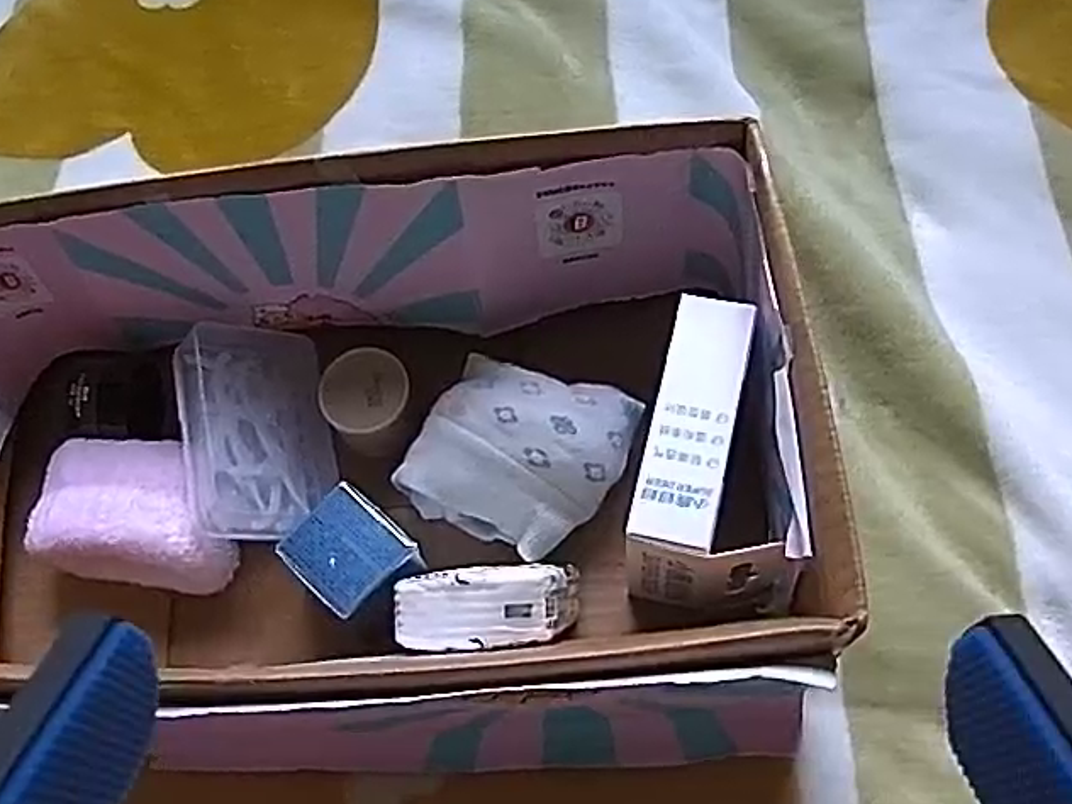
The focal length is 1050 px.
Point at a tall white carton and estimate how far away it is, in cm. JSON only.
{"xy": [696, 445], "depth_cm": 30.5}
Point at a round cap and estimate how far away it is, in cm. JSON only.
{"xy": [368, 394], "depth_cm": 37.1}
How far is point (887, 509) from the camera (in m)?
0.356
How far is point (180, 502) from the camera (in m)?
0.348
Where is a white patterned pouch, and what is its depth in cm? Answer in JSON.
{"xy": [526, 453], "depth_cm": 34.0}
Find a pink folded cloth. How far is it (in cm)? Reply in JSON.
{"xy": [122, 516], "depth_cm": 34.2}
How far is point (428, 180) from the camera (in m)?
0.331
